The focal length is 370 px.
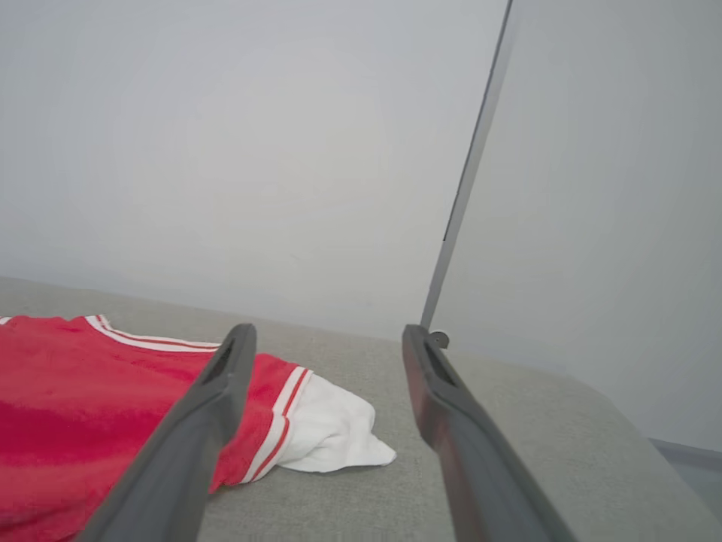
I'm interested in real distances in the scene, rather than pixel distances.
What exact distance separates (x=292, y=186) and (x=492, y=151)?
319 mm

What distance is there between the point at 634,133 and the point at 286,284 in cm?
59.8

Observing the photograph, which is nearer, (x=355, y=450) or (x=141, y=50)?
(x=355, y=450)

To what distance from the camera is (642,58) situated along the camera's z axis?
544 millimetres

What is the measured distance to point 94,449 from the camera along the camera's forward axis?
0.201 metres

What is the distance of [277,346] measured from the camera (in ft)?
1.295

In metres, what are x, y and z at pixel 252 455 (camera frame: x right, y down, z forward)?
(-0.070, 0.119, 0.232)

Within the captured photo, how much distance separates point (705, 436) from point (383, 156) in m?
0.861

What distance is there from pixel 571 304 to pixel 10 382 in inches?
29.64

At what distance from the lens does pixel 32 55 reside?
1.729 ft

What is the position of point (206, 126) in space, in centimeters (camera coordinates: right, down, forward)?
(-24.8, -23.3, 57.0)

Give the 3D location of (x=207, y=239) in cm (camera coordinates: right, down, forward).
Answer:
(-27.3, -5.7, 63.7)

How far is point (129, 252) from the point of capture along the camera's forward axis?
646 millimetres

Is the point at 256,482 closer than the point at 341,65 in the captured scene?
Yes

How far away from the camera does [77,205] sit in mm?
614

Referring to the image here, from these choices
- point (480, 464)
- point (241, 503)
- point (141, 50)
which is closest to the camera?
point (480, 464)

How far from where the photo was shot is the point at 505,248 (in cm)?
64.7

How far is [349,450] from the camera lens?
268 mm

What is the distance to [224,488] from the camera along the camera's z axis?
9.09 inches

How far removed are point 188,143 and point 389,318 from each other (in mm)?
461

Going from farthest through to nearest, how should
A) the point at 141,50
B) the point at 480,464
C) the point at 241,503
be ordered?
the point at 141,50
the point at 241,503
the point at 480,464

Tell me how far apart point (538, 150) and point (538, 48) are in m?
0.141

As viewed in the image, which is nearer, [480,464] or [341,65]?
[480,464]
